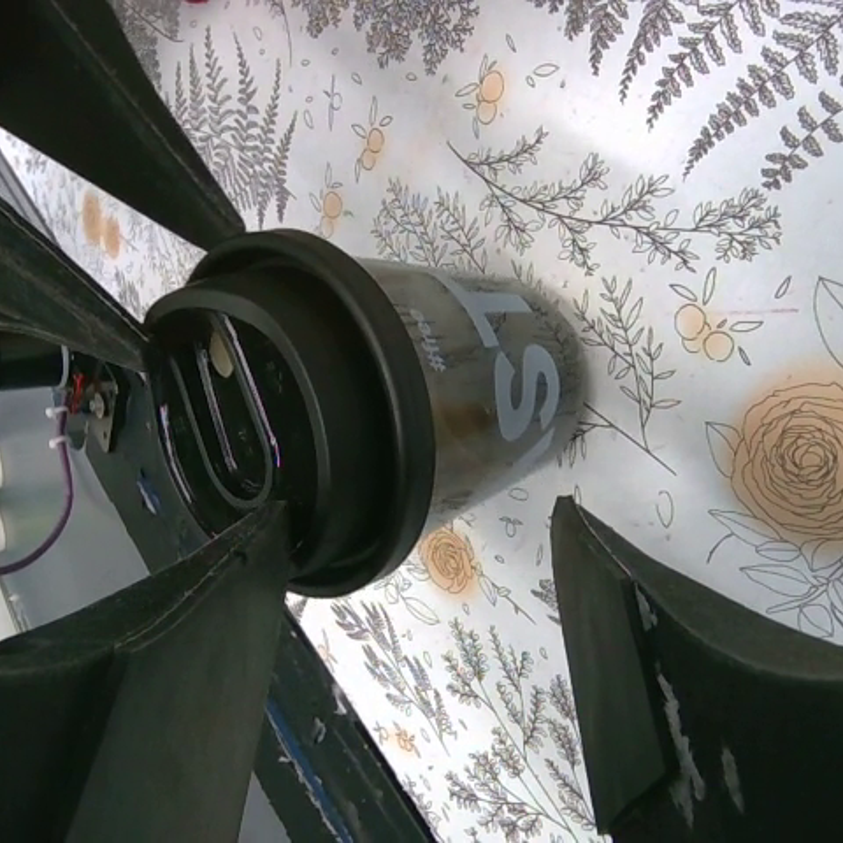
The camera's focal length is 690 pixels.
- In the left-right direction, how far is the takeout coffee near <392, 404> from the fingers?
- left 6 millimetres
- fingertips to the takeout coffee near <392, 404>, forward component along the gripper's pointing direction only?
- 11 millimetres
